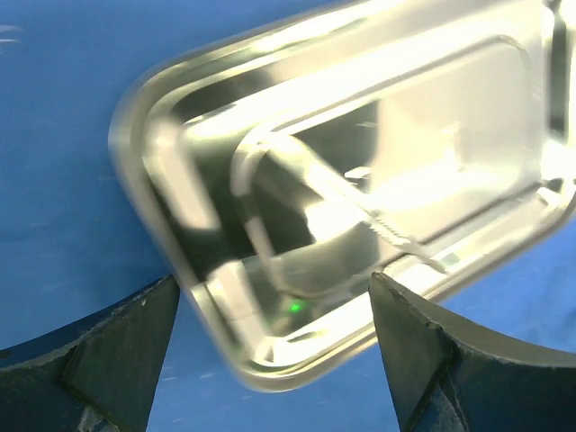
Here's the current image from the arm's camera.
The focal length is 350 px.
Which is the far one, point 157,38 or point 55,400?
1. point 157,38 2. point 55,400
1.
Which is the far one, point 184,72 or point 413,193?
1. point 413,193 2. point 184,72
1.
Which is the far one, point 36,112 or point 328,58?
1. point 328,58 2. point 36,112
1.
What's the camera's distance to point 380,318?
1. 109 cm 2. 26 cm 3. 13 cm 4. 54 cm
3.
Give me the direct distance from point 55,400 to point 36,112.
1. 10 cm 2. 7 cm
1.
